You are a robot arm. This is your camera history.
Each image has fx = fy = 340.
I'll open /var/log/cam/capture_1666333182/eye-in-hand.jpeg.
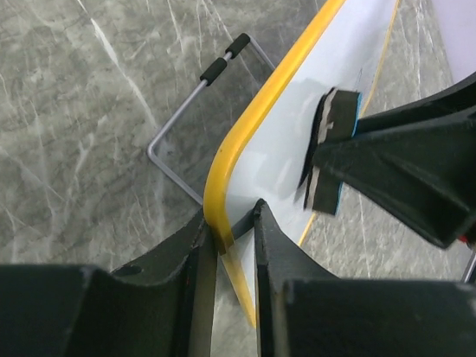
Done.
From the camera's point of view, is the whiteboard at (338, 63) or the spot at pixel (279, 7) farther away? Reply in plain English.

The spot at pixel (279, 7) lies farther out.

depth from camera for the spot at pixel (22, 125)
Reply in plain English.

Roughly 19.8 cm from the viewpoint.

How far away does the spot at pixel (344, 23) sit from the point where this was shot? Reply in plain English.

Somewhere near 15.9 cm.

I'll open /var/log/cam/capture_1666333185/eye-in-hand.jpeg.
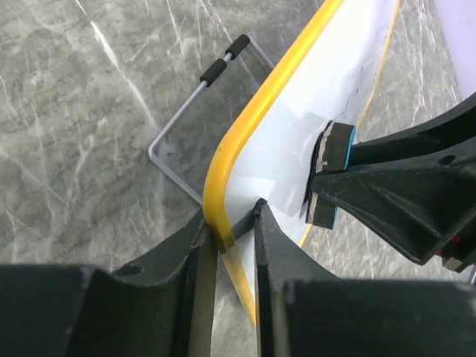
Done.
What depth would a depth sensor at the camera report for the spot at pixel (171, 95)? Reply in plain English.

Estimated at 26.0 cm.

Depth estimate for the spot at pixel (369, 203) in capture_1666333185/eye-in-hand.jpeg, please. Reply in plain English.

Roughly 20.3 cm.

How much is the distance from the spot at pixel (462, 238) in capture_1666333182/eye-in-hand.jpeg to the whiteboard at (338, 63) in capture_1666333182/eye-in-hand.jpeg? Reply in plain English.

~11.2 cm

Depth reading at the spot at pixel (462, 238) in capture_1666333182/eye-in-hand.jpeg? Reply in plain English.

The camera is 16.6 cm from the spot at pixel (462, 238) in capture_1666333182/eye-in-hand.jpeg.

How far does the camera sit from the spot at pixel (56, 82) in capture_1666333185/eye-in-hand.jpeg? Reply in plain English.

Maybe 21.3 cm.

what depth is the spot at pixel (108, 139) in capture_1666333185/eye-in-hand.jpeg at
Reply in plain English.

It's about 22.9 cm away.

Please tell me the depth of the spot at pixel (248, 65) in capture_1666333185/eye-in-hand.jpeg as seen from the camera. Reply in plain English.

Approximately 31.1 cm.

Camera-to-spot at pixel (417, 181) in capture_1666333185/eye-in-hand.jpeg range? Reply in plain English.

It's about 18.2 cm away.

